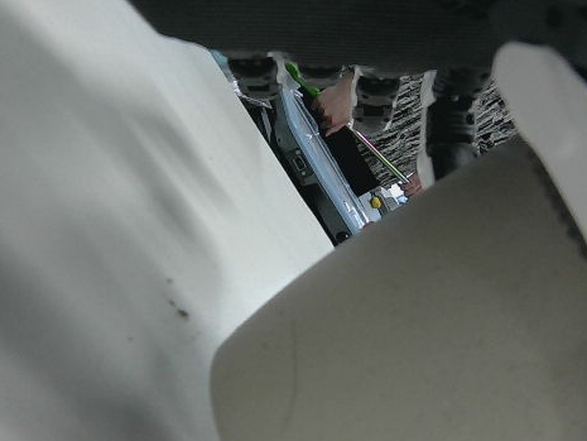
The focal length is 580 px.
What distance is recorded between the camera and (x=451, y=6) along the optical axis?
8.2 centimetres

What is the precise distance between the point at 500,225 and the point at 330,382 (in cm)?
4.4

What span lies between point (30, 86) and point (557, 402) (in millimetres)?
165

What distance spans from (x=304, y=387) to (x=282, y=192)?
36.3 cm

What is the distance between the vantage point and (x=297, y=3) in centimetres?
8.4

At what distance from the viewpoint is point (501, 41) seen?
0.262ft

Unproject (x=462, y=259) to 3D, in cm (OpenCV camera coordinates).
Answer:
(3.0, 0.7, 10.3)

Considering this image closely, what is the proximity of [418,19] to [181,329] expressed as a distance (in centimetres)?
13.8

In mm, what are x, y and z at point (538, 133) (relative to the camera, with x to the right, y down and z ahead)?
(34, -12, 79)

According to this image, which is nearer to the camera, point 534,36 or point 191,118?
point 534,36

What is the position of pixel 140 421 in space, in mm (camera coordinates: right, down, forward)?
(-38, 50, 149)

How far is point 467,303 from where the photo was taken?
10.1 centimetres

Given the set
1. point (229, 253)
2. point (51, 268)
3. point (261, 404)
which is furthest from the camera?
point (229, 253)

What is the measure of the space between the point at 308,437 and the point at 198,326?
3.80 inches

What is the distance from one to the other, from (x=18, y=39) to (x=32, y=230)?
75 mm

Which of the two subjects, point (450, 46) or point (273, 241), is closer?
point (450, 46)

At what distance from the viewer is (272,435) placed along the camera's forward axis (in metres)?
0.122

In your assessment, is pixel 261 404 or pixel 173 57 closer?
pixel 261 404

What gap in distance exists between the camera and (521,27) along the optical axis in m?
0.074

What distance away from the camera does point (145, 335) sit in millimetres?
170

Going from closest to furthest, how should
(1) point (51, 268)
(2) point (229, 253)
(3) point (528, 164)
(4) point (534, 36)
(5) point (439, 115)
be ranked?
1. (4) point (534, 36)
2. (3) point (528, 164)
3. (1) point (51, 268)
4. (5) point (439, 115)
5. (2) point (229, 253)

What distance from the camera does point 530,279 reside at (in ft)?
0.316

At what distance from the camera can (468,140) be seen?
18.5cm
